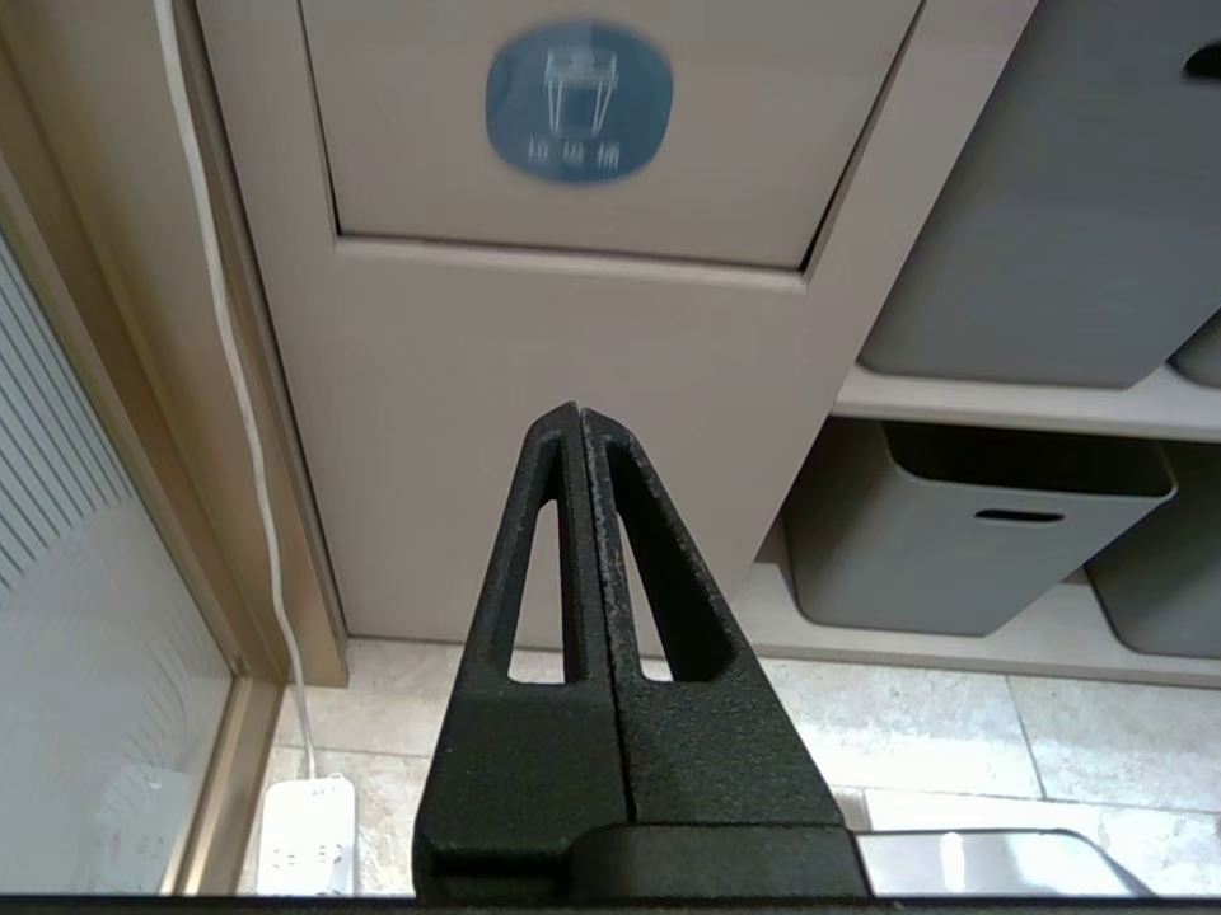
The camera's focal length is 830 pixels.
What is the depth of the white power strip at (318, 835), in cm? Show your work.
True span ≈ 9.6 cm
Edge pixels: (260, 835), (355, 835)
Span in the image = 355 - 260 = 95 px
Depth = focal length * true span / span in the image = 830 * 9.6 / 95 = 83.9 cm
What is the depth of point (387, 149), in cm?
48.9
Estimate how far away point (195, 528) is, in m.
0.68
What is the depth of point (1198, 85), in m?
0.43
